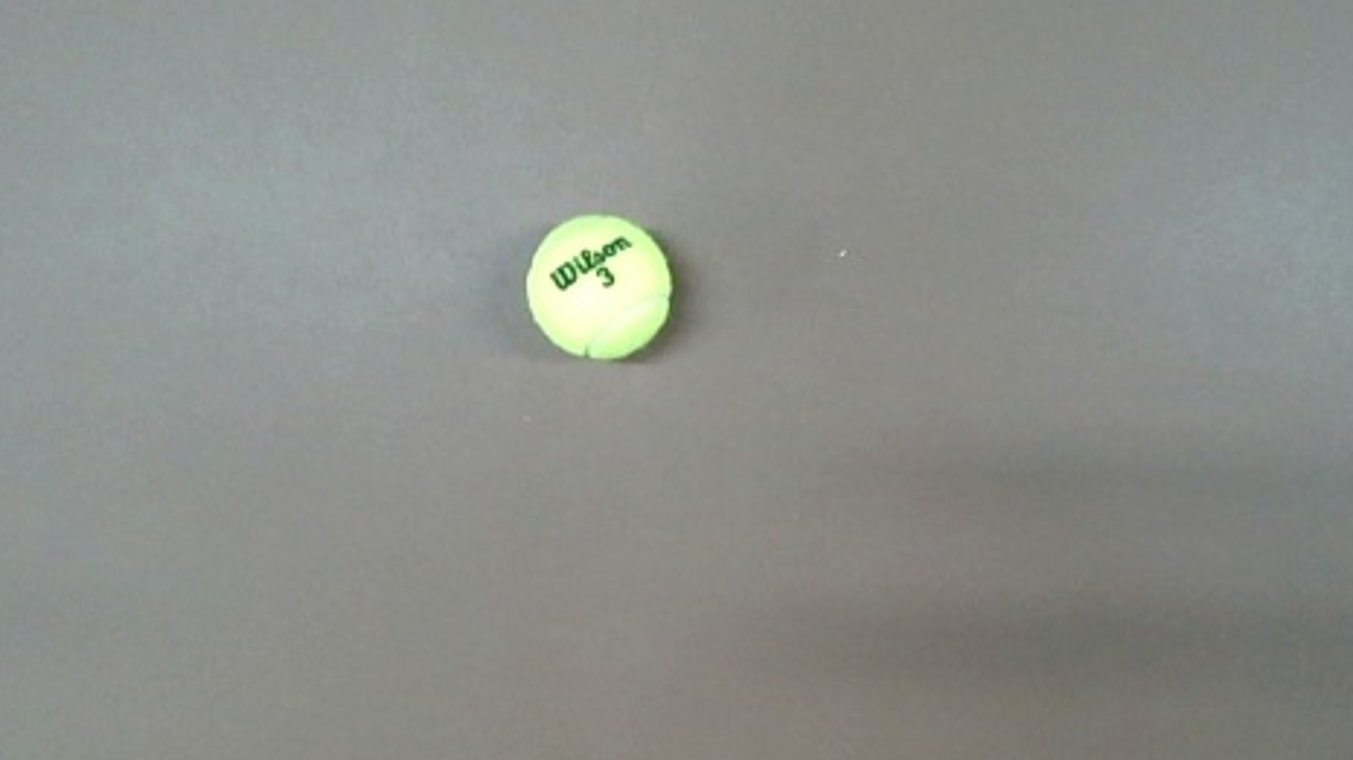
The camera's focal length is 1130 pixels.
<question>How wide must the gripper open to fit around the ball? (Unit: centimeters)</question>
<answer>About 6.7 cm</answer>
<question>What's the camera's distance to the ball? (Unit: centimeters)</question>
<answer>About 52.0 cm</answer>
